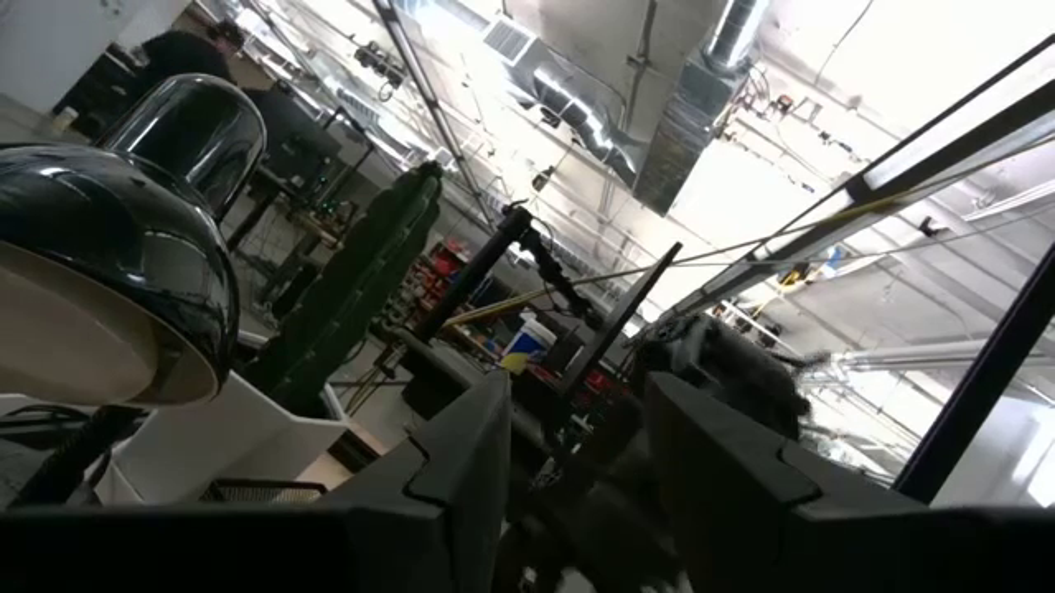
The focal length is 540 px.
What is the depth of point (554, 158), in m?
4.978
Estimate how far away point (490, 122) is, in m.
5.047
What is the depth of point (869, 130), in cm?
272.4
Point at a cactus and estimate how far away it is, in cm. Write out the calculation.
Position in the image: (302, 354)
Edge pixels: (328, 262), (384, 303)
Apparent span = sqrt((384 - 328)**2 + (303 - 262)**2) = 69 px
Real span ~ 5.9 cm
Distance = focal length * real span / apparent span = 540 * 5.9 / 69 = 46.2 cm
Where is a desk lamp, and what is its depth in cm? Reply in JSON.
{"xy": [119, 287], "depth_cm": 17.5}
